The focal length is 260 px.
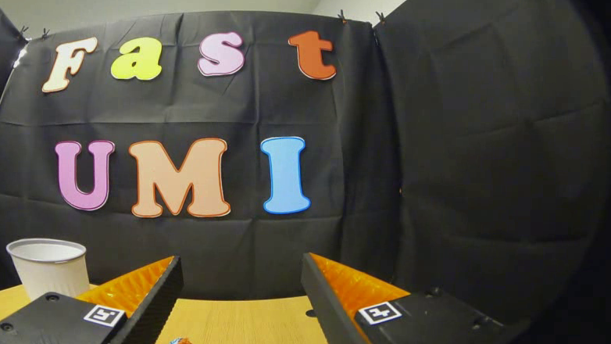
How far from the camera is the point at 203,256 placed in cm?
77.8

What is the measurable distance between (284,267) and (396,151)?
2.292 feet

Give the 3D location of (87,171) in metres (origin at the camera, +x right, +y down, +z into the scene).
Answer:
(-0.784, 0.028, 0.666)

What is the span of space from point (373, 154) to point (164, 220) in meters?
0.842

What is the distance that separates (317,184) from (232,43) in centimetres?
74.4

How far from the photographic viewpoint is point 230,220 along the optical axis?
82.3 centimetres

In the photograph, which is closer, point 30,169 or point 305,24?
point 30,169

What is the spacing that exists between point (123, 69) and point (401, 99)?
120.7cm

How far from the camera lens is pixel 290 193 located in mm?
897

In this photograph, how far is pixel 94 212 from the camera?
2.179ft

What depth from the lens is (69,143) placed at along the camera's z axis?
641mm

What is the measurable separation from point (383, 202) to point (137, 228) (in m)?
0.946

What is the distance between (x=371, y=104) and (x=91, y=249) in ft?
4.331

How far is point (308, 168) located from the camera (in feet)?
3.038

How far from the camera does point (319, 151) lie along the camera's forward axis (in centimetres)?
94.6

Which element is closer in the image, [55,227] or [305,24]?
[55,227]

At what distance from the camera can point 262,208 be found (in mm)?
861

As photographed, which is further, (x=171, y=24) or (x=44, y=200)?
(x=171, y=24)

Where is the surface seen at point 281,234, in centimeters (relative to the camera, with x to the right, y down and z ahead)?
(-7.5, 25.5, 87.1)

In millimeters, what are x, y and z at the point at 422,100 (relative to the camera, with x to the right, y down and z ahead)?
(500, -303, 916)

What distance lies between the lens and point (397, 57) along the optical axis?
1.013 m
